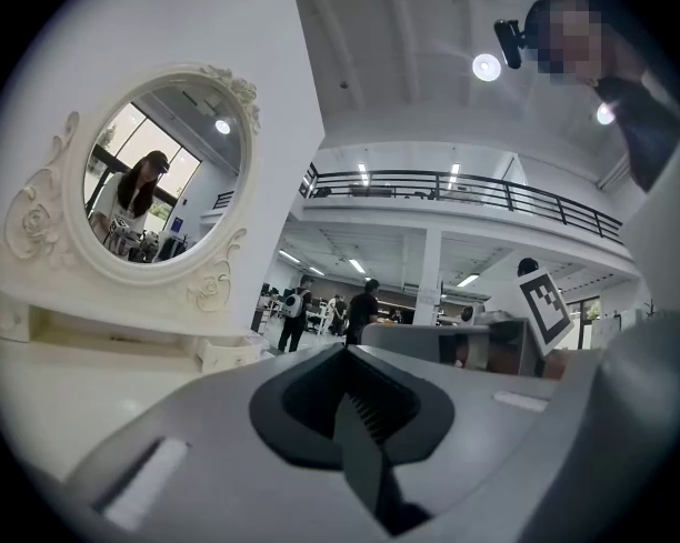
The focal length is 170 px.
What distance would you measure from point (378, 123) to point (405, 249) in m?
3.005

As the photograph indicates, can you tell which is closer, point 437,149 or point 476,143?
point 476,143

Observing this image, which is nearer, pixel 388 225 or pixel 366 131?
pixel 388 225

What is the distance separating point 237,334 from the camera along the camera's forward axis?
438 millimetres

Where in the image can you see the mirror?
(168, 178)

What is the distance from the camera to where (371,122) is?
120.01 inches

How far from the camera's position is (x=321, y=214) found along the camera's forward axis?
119.32 inches

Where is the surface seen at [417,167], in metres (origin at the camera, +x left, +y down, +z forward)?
(-2.095, -2.843, 3.846)

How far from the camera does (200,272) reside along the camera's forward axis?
0.429m

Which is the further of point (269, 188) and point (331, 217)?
point (331, 217)

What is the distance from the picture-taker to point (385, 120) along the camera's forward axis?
9.535 feet

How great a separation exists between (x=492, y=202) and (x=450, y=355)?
4.098 m

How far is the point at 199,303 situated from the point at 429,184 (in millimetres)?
3874

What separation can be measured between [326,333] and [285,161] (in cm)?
545.5

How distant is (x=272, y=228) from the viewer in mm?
730

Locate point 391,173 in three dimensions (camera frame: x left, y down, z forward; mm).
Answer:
(-1073, -2044, 3098)

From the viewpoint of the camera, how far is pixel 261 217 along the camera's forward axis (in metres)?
0.643

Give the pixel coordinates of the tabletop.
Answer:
(89, 393)

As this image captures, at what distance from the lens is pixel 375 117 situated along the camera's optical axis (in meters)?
2.899
